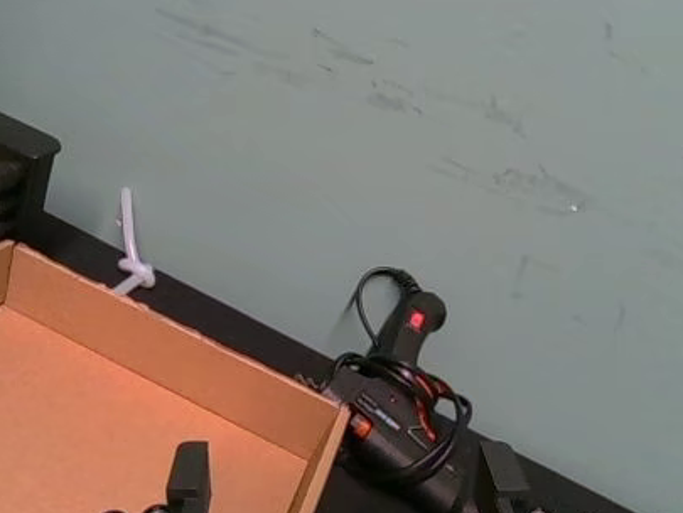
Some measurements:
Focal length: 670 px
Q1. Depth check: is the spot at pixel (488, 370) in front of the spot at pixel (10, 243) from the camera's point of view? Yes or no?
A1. No.

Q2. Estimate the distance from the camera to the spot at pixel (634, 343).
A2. 38.8cm.

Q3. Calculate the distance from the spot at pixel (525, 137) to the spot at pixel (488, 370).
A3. 14.6cm.

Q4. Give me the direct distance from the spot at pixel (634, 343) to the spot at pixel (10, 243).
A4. 35.0cm.

